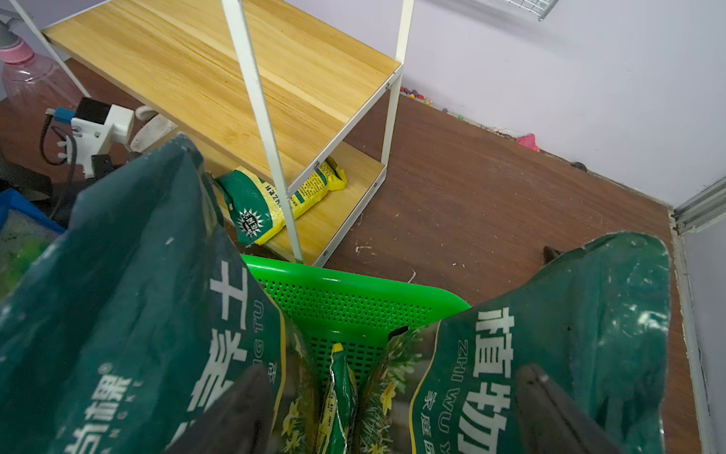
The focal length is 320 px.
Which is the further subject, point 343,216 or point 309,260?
point 343,216

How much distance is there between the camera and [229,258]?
0.175 m

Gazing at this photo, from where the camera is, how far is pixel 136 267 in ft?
0.413

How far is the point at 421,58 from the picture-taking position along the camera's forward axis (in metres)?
0.569

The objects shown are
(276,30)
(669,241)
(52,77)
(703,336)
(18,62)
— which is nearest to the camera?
(276,30)

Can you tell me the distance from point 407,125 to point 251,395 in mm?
566

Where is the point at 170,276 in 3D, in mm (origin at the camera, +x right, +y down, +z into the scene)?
(-75, 18, 135)

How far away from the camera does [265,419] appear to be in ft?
0.359

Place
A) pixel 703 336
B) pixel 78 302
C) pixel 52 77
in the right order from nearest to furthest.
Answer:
1. pixel 78 302
2. pixel 52 77
3. pixel 703 336

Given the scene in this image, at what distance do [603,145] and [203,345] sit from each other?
0.677 metres

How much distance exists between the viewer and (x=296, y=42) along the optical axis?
35.0cm

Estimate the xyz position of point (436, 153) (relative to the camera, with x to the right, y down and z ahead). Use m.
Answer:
(0.140, -0.129, 0.579)

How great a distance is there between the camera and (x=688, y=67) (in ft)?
1.337

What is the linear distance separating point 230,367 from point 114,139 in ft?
1.096

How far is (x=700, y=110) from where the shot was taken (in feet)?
1.443

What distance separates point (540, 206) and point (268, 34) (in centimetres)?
49.7

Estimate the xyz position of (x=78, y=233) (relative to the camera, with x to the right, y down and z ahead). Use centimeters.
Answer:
(-8.6, 0.1, 10.6)

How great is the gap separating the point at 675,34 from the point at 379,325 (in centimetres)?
54.2

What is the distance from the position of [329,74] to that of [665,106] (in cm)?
53.1

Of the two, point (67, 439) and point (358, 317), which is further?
point (358, 317)

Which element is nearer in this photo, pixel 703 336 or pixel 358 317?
pixel 358 317

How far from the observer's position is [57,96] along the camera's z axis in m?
0.446

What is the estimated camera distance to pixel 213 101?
299 mm
